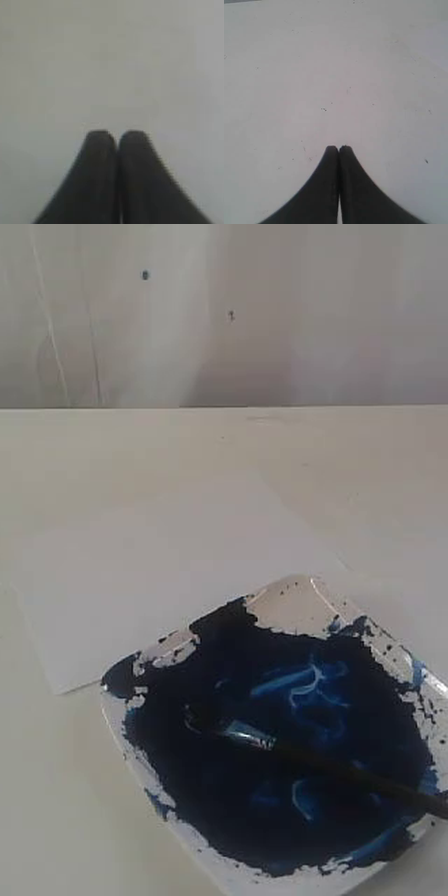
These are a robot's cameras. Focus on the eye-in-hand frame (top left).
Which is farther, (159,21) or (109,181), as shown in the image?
(159,21)

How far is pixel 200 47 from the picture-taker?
0.405m

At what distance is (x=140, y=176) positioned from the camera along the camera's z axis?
9.8 centimetres

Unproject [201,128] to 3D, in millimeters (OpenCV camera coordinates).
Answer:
(56, 10, 346)

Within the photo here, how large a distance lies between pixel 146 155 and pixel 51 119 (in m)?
0.250

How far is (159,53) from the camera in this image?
400 mm

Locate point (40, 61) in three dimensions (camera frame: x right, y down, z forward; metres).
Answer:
(-0.052, -0.037, 0.396)

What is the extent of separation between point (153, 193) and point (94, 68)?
0.986 ft

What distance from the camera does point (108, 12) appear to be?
44.0 cm

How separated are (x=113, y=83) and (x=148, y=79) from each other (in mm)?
25

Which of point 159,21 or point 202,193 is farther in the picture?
point 159,21

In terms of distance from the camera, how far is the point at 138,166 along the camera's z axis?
0.102 meters

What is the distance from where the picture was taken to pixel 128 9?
17.45 inches

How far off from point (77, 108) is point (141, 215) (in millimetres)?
276

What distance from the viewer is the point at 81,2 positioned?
451 millimetres

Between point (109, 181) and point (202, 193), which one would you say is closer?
point (109, 181)

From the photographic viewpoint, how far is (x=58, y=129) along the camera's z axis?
0.347 metres

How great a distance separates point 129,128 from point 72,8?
143 millimetres

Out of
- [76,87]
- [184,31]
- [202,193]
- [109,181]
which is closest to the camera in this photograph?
[109,181]

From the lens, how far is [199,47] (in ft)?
1.329

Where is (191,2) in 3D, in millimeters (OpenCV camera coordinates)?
(67, -91, 449)

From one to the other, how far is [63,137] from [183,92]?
88 mm

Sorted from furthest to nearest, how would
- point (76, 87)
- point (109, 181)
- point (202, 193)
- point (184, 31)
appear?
point (184, 31) > point (76, 87) > point (202, 193) > point (109, 181)
